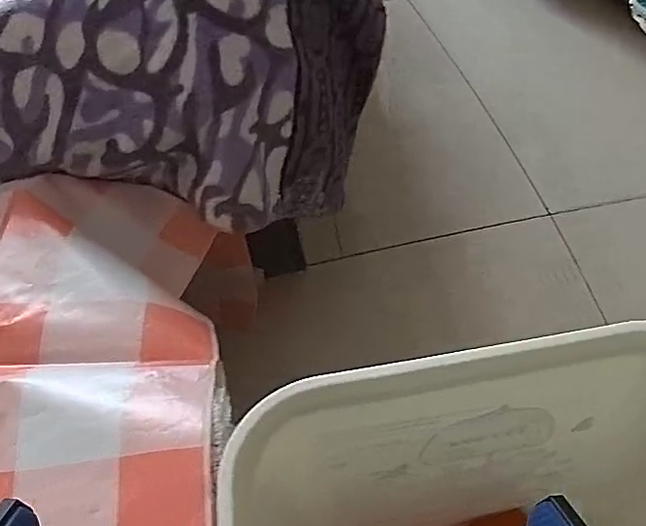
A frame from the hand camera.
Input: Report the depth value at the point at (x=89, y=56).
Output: 38.9 centimeters
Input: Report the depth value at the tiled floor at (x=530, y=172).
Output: 68.0 centimeters
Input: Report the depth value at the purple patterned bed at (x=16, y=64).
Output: 38.8 centimeters
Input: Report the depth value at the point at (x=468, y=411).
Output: 26.0 centimeters
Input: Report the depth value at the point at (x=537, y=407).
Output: 26.6 centimeters
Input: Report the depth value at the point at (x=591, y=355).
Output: 24.0 centimeters
